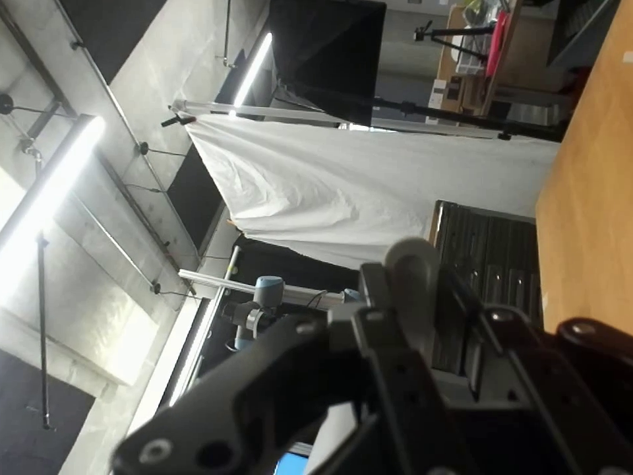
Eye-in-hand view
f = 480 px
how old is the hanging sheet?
Can't tell its age from a photo.

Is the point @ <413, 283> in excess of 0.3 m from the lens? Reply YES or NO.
NO

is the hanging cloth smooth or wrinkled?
Wrinkled, with creases and folds

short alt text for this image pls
Tilted gripper view of a workshop with ceiling lights

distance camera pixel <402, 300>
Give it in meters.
~0.16 m

